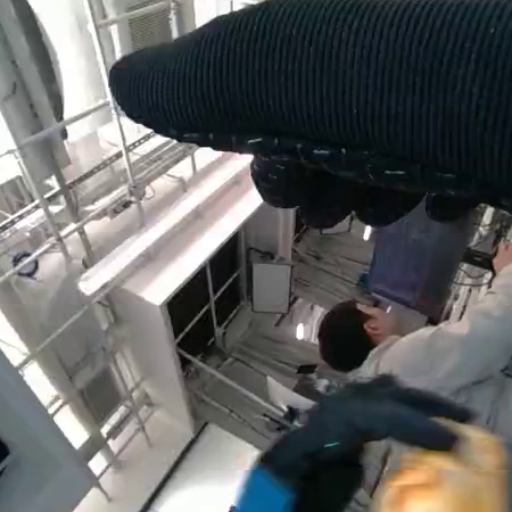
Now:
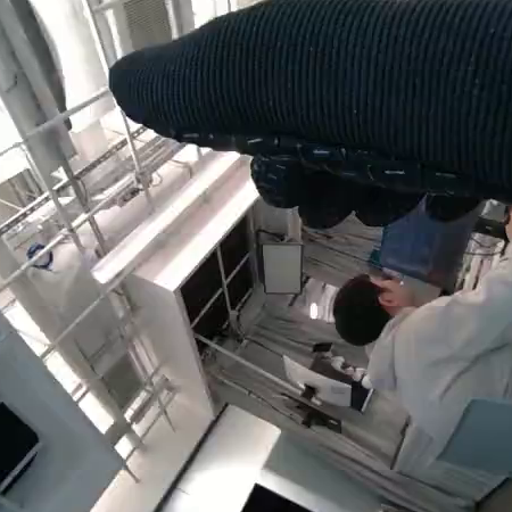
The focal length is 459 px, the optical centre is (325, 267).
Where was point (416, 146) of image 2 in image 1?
on the gripper
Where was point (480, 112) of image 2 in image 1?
on the gripper
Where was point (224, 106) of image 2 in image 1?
on the gripper
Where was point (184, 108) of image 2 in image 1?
on the gripper
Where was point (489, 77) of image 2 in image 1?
on the gripper
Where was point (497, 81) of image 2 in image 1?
on the gripper
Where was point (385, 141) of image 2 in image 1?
on the gripper
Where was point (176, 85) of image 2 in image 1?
on the gripper
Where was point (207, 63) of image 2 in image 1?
on the gripper
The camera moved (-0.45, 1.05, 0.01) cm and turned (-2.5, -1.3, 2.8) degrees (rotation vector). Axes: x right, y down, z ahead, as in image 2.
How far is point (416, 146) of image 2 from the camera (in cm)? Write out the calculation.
Match in image 1: it moves with the camera, so can't triangulate
Depth by eye ≈ 7.0 cm
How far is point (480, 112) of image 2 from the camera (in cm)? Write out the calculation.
Match in image 1: it moves with the camera, so can't triangulate
Depth by eye ≈ 6.5 cm
